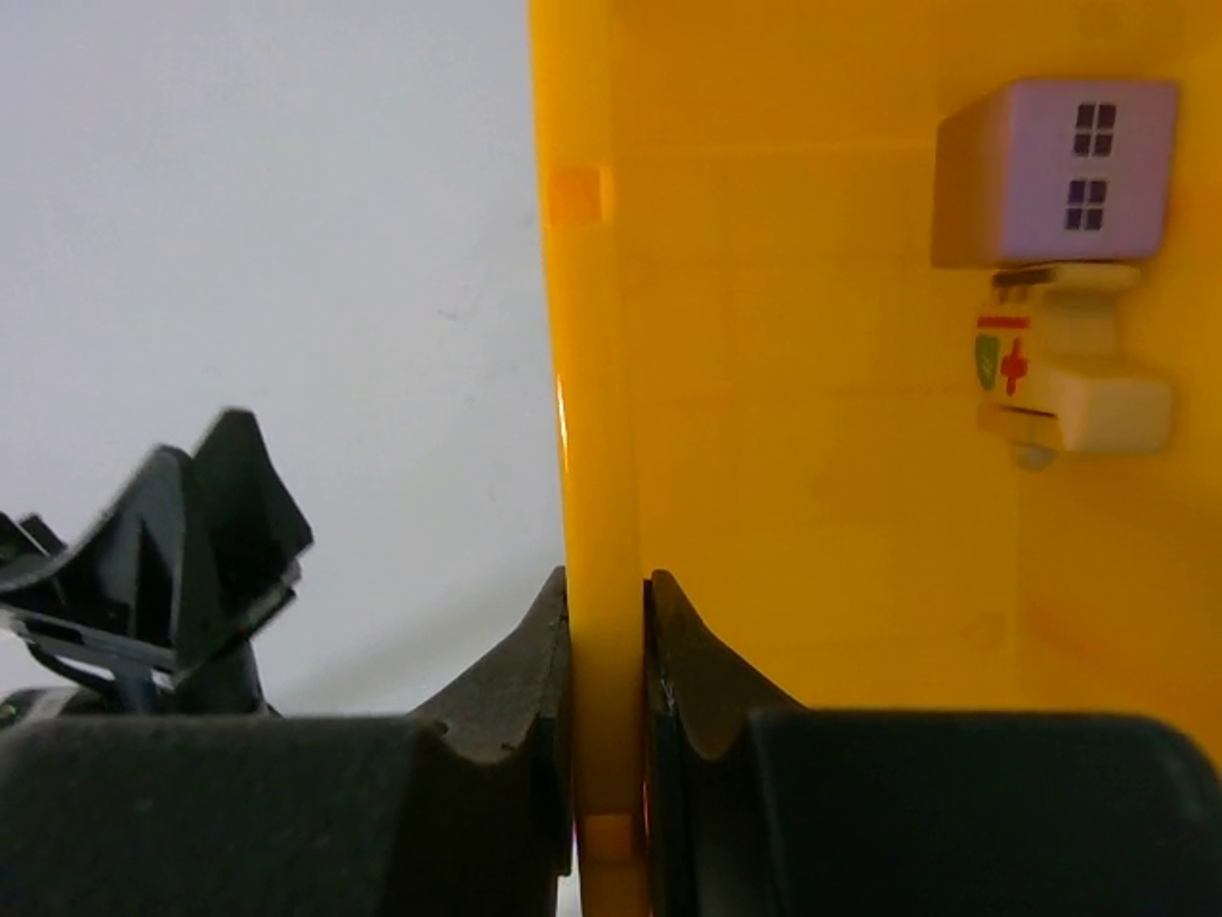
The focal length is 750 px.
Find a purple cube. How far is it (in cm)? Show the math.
Pixel: (1054, 167)
Edges: (1054, 81), (1054, 260)
Size in pixels = 260 - 81 = 179 px
True size ≈ 3.9 cm
Depth = focal length * true size / size in pixels = 750 * 3.9 / 179 = 16.3 cm
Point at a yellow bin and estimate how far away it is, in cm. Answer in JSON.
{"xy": [766, 383], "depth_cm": 20.3}
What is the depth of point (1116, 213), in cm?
17.2
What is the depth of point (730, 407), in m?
0.204
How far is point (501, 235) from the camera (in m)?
0.645
